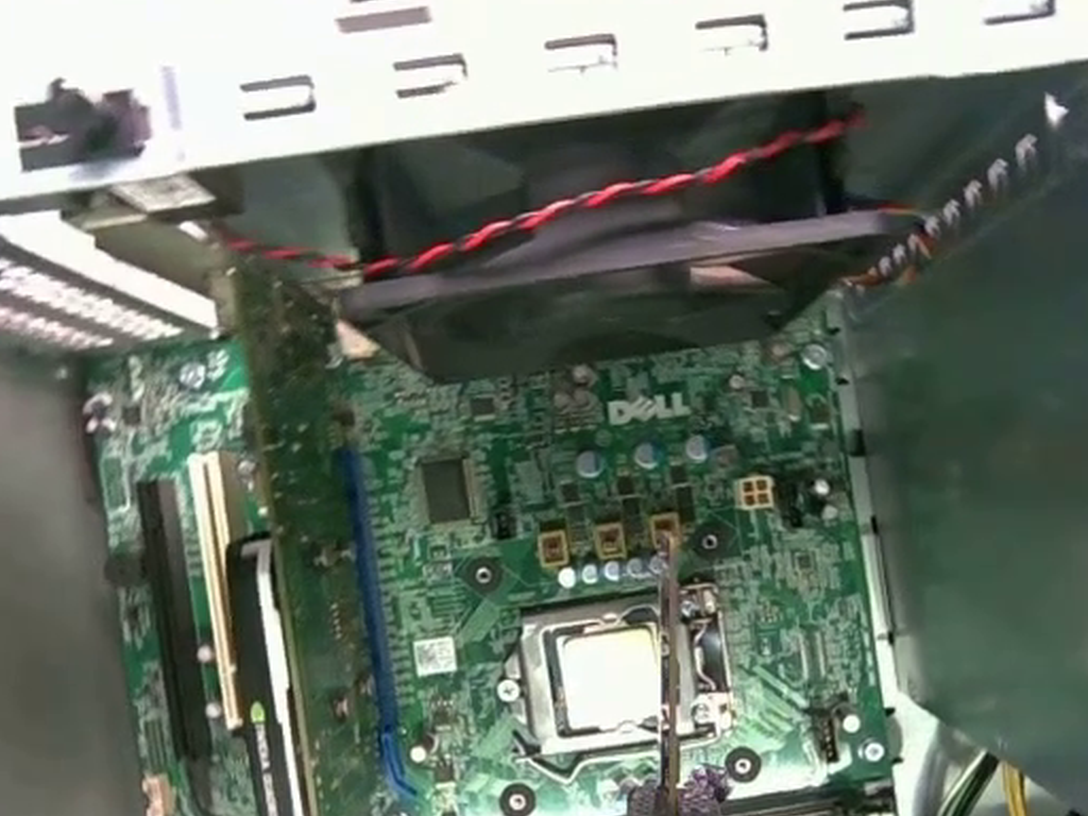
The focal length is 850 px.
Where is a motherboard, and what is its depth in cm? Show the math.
Pixel: (383, 574)
Opposite edges: (125, 639), (858, 548)
Size in the image = √((858 - 125)² + (639 - 548)²) = 739 px
Physical size ≈ 24.2 cm
Depth = focal length · physical size / size in the image = 850 · 24.2 / 739 = 27.8 cm
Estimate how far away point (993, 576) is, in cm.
20.5
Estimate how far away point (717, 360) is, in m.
0.279
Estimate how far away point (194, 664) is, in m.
0.264
